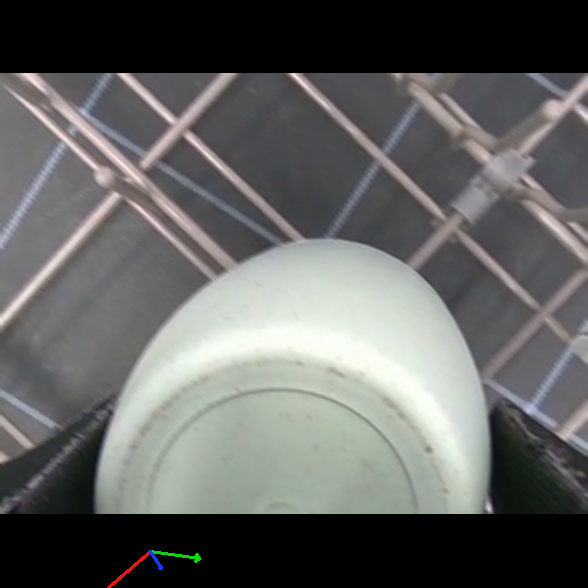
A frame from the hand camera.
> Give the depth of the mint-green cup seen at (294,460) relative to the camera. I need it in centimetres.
10.7
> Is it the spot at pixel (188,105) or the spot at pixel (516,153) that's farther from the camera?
spot at pixel (188,105)
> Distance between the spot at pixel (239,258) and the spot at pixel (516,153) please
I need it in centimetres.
11.0
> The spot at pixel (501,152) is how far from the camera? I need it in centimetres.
23.7
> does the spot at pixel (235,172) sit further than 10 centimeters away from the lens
Yep.
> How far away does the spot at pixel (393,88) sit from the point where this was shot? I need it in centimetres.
28.1
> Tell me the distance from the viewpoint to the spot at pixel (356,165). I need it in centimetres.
28.3
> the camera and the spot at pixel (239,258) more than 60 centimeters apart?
Nope.
